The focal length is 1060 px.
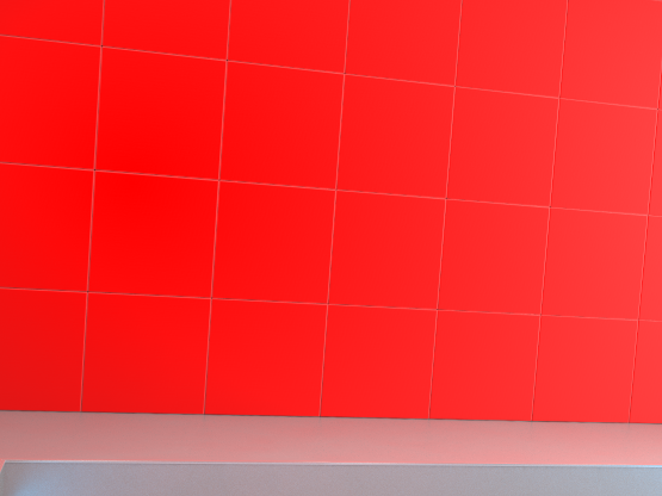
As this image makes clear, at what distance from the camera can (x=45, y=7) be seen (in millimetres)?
4360

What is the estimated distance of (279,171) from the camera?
4565 millimetres

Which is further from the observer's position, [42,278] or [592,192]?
[592,192]

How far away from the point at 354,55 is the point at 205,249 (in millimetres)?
1049

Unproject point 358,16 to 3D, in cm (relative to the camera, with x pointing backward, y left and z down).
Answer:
(-459, -12, -100)

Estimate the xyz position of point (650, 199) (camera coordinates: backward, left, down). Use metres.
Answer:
(-4.89, -1.51, -0.23)

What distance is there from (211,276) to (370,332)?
0.73m

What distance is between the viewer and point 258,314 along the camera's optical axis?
15.0 ft

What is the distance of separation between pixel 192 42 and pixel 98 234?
0.88 meters

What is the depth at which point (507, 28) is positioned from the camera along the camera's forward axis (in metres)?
4.71

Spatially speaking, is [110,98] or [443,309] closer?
[110,98]

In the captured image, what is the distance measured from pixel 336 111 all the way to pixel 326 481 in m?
1.62

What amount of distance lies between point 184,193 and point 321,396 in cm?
106

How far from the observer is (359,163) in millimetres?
4625

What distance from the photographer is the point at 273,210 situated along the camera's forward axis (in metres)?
4.57

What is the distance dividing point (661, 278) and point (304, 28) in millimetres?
2032

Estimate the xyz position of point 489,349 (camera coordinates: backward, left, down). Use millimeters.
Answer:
(-4786, -725, 466)

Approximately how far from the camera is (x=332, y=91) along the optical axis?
15.0ft

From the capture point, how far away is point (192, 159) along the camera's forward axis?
4.50 metres

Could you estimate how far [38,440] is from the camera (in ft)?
13.0

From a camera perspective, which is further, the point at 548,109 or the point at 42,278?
the point at 548,109
